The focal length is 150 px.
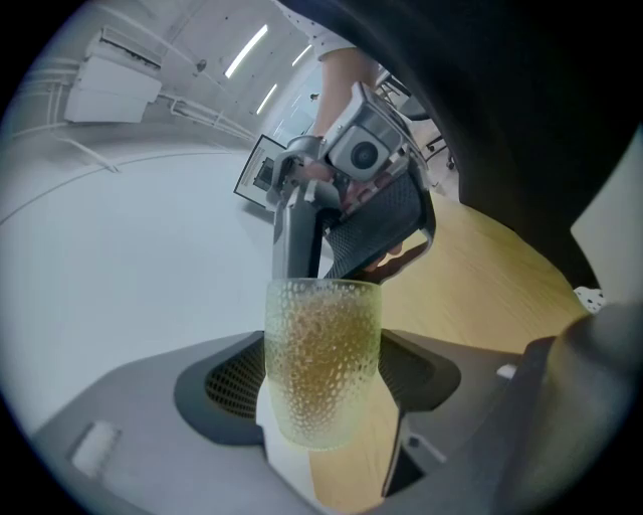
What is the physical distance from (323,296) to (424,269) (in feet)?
0.893

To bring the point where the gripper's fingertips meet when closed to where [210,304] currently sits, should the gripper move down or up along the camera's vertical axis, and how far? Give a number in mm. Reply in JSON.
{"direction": "down", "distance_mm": 101}

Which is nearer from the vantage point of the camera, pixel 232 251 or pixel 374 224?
pixel 374 224

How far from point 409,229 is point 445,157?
1868mm

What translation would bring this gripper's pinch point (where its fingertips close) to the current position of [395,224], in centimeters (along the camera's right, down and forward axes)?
(4.1, -7.5, -1.8)

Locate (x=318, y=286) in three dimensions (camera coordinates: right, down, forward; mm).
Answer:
(-1, 13, 70)

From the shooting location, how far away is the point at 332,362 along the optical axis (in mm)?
67

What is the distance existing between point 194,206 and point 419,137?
2.402 metres

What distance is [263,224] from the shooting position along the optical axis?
103.5 centimetres

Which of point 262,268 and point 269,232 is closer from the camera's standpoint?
point 262,268

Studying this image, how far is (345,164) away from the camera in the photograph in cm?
9.0

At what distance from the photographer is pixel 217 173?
4.081ft

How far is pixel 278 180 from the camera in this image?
0.422 ft

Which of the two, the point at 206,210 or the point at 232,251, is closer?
the point at 232,251

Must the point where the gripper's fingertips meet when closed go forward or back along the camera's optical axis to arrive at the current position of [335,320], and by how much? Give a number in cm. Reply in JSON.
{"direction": "back", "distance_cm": 4.2}

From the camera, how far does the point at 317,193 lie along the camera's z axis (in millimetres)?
112

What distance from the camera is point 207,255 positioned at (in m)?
0.548

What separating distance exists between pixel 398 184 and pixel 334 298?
0.286 feet

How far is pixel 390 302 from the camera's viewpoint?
0.963 ft

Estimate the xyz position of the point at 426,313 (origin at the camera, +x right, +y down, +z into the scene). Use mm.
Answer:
(183, 96, 222)

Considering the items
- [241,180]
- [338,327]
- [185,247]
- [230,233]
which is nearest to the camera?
[338,327]

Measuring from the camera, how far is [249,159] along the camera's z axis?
792 mm

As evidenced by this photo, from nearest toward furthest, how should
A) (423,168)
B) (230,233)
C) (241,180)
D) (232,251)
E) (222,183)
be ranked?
1. (423,168)
2. (232,251)
3. (230,233)
4. (241,180)
5. (222,183)

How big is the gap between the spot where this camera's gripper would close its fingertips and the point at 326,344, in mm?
44

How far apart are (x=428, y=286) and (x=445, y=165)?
5.393 feet

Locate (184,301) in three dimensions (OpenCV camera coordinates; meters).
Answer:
(-0.424, 0.136, 0.367)

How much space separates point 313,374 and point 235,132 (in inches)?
180.83
